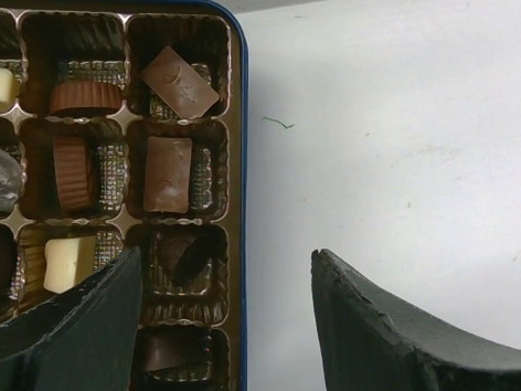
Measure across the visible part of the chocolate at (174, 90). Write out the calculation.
Actual size ≈ 2.0 cm
Endpoints: (164, 101), (194, 71)
Size in pixels = √((194 - 164)² + (101 - 71)²) = 42 px
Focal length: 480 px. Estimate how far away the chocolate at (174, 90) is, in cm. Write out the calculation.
Distance = focal length · actual size / size in pixels = 480 · 2.0 / 42 = 22.9 cm
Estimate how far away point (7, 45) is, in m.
0.217
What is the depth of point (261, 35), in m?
0.251
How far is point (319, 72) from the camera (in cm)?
25.4
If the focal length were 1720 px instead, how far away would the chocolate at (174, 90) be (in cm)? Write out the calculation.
Distance = focal length · actual size / size in pixels = 1720 · 2.0 / 42 = 81.9 cm
